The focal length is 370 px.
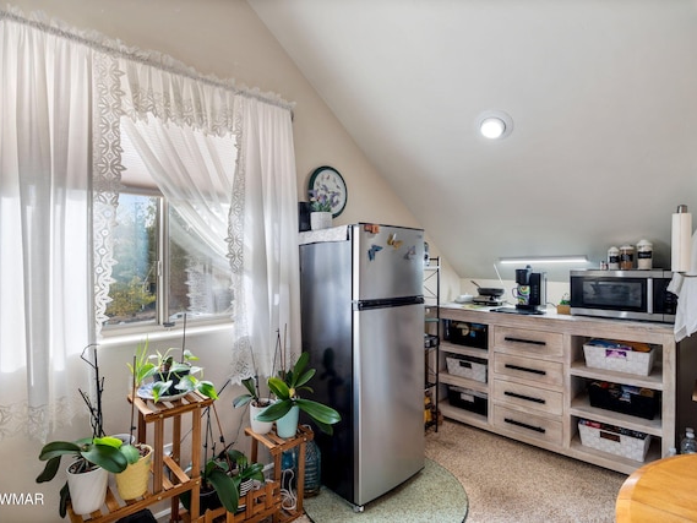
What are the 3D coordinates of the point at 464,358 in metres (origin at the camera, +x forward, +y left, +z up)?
(3.14, -0.98, -0.82)

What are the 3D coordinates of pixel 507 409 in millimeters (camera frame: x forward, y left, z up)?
(2802, -1191, -1113)

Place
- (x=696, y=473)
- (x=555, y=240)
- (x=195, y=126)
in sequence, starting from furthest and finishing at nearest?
(x=555, y=240) > (x=195, y=126) > (x=696, y=473)

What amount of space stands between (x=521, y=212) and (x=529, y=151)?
0.55m

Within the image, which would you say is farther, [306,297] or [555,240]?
[555,240]

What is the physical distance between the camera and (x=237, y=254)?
1.96 meters

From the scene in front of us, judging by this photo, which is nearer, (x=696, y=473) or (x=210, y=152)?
(x=696, y=473)

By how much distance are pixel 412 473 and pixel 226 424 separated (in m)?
1.17

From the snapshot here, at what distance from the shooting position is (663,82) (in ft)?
5.98

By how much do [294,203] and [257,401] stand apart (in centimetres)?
115

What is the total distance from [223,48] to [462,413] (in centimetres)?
315

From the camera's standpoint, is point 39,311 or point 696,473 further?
point 39,311

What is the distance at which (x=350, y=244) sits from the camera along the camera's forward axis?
2003mm

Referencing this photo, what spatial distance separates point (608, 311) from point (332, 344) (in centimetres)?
185

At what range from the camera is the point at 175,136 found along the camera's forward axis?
1.81m

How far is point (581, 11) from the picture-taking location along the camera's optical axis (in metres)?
1.72

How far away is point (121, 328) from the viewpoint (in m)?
1.82

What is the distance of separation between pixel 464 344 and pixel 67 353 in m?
2.72

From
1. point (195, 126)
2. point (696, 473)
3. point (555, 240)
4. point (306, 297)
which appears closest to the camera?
point (696, 473)

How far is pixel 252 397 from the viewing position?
1951 millimetres

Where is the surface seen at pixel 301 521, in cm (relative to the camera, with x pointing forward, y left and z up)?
(193, 25, -137)

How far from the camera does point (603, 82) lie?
1.92 m

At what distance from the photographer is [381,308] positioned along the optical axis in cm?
208
